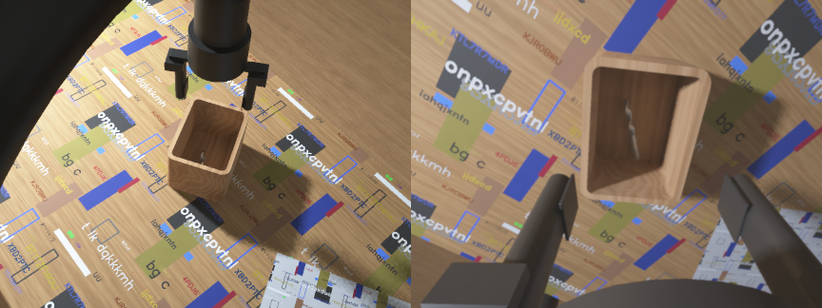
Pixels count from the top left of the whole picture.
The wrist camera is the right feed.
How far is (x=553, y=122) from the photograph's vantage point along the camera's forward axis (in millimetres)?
275

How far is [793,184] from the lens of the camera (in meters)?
0.308

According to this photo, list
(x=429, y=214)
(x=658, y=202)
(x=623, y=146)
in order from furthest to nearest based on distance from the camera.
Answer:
(x=429, y=214) → (x=623, y=146) → (x=658, y=202)

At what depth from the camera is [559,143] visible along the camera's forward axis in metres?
0.288

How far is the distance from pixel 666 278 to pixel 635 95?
12.51 inches

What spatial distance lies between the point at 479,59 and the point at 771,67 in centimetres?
30.9

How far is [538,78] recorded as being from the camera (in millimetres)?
254

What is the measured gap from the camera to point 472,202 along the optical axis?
331 mm

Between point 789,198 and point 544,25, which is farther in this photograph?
point 789,198

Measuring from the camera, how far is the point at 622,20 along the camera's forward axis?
228 millimetres

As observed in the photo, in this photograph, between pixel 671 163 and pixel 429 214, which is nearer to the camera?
pixel 671 163

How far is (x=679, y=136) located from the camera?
0.722 feet

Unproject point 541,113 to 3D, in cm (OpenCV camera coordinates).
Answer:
(-8.6, -4.7, 27.1)

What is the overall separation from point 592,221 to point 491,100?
0.675ft

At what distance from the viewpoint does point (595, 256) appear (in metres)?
0.375

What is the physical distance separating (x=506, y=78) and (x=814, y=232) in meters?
0.474

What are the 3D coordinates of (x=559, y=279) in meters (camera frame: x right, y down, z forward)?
(-0.097, 0.216, 0.402)
